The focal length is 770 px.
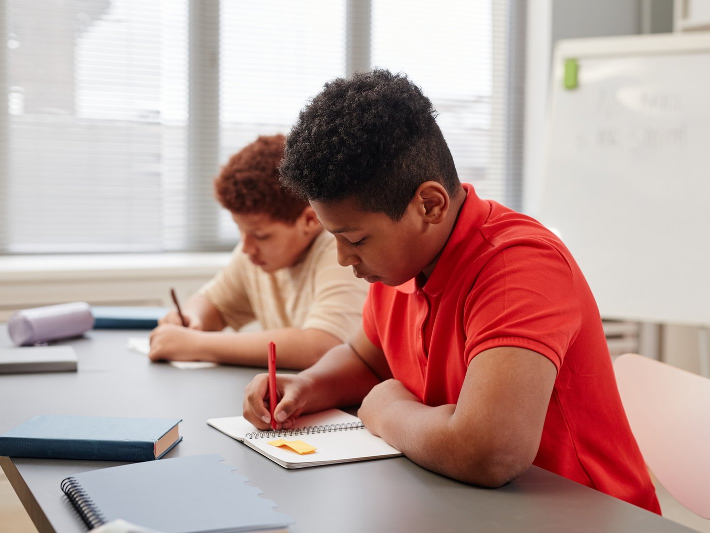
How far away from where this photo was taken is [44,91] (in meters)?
2.82

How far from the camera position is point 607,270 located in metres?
2.93

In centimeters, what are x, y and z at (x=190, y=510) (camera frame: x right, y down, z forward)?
(-16, 23, 75)

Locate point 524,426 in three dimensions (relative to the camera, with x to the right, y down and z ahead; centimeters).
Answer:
(19, 18, 86)

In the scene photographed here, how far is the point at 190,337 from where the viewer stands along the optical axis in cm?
161

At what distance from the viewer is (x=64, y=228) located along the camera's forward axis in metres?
2.90

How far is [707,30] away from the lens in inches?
121

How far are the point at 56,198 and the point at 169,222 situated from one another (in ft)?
1.41

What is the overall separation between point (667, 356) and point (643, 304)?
0.58 m

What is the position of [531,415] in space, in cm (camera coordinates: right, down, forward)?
(20, 17, 87)

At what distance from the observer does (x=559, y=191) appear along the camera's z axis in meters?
3.01

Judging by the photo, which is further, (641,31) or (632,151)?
(641,31)

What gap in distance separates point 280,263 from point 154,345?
34cm

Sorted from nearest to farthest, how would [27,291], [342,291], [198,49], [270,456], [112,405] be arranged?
[270,456]
[112,405]
[342,291]
[27,291]
[198,49]

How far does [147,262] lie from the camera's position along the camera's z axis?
281 centimetres

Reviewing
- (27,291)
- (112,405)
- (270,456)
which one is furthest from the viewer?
(27,291)

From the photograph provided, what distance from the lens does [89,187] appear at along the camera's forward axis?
9.57ft

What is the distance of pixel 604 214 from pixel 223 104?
1541 mm

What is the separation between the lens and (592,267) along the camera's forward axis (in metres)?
2.95

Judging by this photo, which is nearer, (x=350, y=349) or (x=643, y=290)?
(x=350, y=349)

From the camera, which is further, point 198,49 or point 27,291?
point 198,49

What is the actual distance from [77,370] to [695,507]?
3.74 feet

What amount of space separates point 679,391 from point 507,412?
21.7 inches
